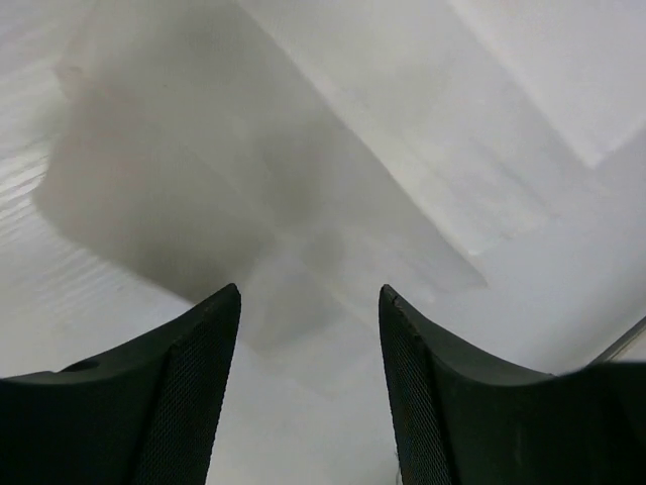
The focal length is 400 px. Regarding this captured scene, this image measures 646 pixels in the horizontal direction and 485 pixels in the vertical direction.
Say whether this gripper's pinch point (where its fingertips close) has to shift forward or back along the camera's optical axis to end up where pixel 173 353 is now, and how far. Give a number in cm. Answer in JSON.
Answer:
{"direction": "back", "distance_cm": 6.4}

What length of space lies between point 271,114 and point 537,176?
0.651ft

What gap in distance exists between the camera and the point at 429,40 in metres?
0.22

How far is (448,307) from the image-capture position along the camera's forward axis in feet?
0.96

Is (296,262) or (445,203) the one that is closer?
(296,262)

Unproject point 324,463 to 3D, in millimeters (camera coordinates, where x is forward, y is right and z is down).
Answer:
(300, 1, 165)

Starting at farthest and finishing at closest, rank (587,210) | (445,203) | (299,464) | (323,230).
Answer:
1. (587,210)
2. (299,464)
3. (445,203)
4. (323,230)

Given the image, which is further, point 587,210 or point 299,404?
point 587,210

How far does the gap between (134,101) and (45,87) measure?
1.31 inches

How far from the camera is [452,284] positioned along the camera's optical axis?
0.29 m

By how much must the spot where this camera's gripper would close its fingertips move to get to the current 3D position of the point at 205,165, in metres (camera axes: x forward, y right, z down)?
(0.046, -0.052, -0.057)

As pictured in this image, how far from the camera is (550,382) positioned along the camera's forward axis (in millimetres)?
41

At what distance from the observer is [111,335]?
20.6 cm

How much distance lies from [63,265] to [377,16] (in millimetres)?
198

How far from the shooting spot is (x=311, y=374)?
26.5 cm

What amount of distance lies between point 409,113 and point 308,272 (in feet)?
0.36

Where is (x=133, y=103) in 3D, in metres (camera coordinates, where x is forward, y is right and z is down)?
(0.175, -0.084, -0.063)

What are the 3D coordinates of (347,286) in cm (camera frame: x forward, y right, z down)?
(25.3, 1.6, 2.5)

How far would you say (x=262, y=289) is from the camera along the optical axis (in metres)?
0.23

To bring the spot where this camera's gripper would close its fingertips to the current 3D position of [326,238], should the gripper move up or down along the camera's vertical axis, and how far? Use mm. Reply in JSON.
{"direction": "up", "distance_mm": 21}

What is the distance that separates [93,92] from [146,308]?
10.7 centimetres

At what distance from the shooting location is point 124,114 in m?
0.17

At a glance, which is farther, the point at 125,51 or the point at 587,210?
the point at 587,210

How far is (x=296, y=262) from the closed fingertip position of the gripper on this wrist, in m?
0.08

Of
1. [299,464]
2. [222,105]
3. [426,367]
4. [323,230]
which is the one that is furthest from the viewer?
[299,464]

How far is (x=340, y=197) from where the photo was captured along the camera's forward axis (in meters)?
0.23

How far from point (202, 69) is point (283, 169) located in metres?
0.06
